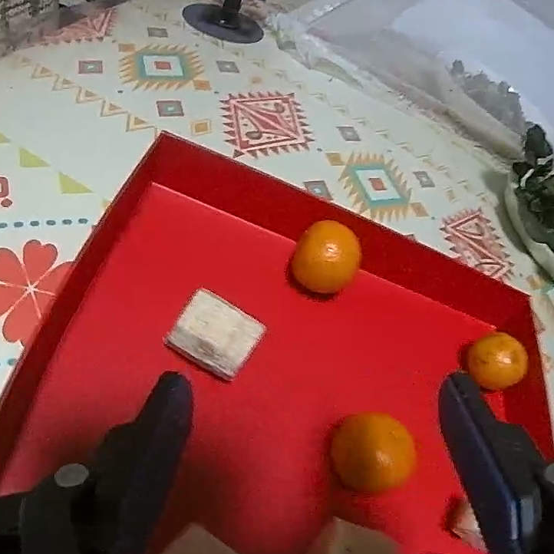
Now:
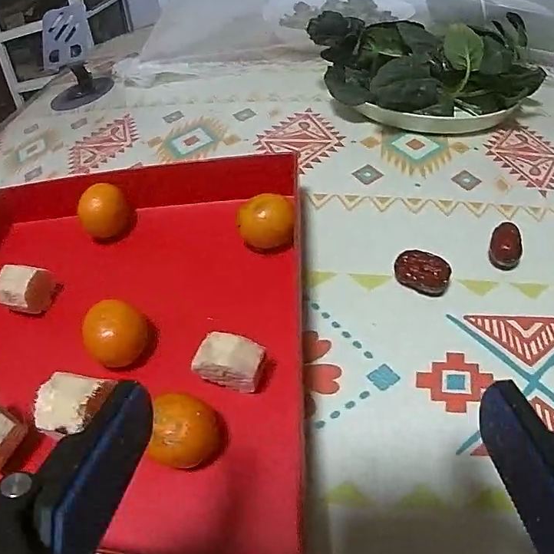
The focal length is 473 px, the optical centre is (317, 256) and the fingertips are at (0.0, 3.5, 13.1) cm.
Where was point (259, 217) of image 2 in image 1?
[504, 362]
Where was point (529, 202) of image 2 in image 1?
out of view
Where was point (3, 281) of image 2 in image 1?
[203, 325]
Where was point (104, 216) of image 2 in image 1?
[340, 273]
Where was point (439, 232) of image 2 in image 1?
out of view
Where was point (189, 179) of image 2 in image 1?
[415, 262]
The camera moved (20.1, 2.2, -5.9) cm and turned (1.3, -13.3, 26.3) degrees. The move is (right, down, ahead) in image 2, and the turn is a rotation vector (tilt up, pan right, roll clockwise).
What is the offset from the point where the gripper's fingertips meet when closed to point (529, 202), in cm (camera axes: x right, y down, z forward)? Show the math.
In image 1: out of view, so can't triangulate
Depth ≈ 30.5 cm
Right of the camera ≈ 14.8 cm
Down from the camera ≈ -3.7 cm
Offset = (right, down, depth) - fingertips = (14.8, -3.7, 30.5) - (0.0, 3.5, 13.1) = (14.8, -7.2, 17.4) cm
Between the fingers? no
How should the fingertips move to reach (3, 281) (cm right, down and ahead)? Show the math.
In image 1: (203, 325)
Lens distortion: too large to triangulate
Depth ≈ 23.7 cm
Right of the camera ≈ -18.8 cm
Down from the camera ≈ 1.5 cm
Offset = (right, down, depth) - fingertips = (-18.8, 1.5, 23.7) - (0.0, 3.5, 13.1) = (-18.8, -2.0, 10.6) cm
Between the fingers? no
